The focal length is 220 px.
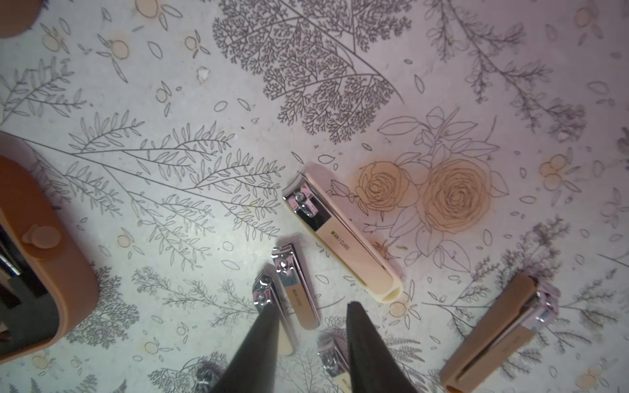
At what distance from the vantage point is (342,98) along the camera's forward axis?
0.114 m

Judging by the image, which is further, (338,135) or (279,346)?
(279,346)

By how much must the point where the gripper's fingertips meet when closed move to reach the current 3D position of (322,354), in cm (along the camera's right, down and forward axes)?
(0.7, 4.2, 4.2)

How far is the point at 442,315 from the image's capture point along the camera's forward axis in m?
0.140

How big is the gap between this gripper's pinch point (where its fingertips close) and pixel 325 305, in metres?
0.047

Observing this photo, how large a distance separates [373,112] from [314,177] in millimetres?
44

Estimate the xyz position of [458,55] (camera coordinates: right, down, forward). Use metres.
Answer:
(0.074, -0.064, 0.110)

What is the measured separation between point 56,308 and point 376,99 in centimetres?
20.9

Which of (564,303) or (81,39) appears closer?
(81,39)

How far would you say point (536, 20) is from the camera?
10.6cm

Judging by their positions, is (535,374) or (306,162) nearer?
(306,162)

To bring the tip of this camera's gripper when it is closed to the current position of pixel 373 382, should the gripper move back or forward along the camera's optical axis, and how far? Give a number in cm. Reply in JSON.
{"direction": "back", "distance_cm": 3.6}

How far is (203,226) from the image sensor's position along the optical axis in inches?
5.06

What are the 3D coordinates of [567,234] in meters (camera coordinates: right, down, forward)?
(0.150, 0.022, 0.129)

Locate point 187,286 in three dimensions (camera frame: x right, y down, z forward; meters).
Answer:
(-0.077, 0.054, 0.138)

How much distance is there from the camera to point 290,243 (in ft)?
0.425

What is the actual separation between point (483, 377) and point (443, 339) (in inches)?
1.17

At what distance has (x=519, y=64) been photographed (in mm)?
110

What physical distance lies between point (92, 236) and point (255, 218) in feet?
0.324

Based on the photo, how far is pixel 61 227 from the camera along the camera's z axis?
0.128m

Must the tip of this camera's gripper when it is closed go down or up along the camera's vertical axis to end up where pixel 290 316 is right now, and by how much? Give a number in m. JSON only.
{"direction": "down", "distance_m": 0.023}

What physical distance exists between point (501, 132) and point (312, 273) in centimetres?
12.7

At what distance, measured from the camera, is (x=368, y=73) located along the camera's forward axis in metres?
0.111

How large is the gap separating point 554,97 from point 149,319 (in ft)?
0.861

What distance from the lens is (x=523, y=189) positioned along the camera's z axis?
123 mm
